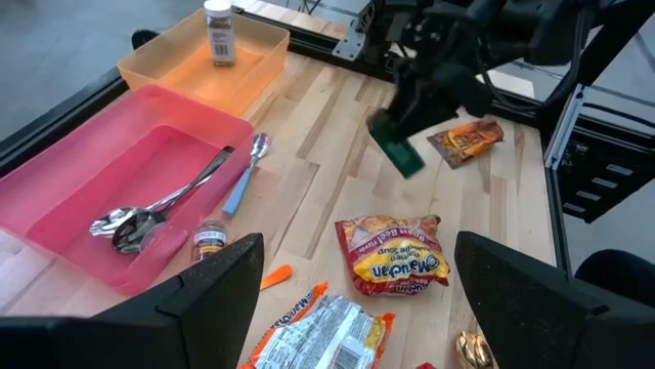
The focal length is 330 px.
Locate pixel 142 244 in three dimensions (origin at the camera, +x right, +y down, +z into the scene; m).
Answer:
(-0.212, 0.064, 0.371)

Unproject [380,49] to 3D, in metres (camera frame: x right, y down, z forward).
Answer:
(0.100, -0.276, 0.663)

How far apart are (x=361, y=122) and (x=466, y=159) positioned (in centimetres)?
19.0

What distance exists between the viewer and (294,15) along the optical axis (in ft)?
2.603

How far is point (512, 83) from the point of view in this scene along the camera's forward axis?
74.1 cm

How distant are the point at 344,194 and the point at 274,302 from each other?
7.25 inches

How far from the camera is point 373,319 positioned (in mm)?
348

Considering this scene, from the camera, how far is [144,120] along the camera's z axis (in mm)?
495

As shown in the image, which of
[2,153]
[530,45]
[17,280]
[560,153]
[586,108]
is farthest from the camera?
[586,108]

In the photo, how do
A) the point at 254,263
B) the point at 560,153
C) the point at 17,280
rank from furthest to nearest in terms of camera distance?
the point at 560,153 > the point at 17,280 > the point at 254,263

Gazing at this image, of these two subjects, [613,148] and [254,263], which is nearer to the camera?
[254,263]

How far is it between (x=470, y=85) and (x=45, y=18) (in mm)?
3001

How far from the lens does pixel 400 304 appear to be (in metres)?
0.392

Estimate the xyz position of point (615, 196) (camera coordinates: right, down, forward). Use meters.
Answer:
(0.597, 0.018, 0.686)

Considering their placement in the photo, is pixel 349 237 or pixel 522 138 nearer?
pixel 349 237

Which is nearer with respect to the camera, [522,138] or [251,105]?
[251,105]

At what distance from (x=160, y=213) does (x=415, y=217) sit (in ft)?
1.109

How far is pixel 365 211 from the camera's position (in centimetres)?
47.1

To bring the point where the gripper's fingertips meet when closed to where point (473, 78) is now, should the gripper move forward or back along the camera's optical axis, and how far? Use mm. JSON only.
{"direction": "forward", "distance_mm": 213}

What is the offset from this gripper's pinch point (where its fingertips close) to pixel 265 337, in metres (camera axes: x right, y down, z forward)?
(-0.073, 0.127, 0.211)

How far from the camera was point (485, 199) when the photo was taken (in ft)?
1.691

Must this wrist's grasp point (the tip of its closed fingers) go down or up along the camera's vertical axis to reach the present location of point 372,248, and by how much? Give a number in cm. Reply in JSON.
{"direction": "down", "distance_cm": 5.3}

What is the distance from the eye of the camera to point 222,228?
1.270ft

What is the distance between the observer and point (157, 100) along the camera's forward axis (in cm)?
49.2

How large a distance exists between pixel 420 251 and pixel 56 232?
0.431 meters

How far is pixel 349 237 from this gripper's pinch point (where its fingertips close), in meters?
0.311

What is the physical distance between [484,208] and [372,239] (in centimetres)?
21.4
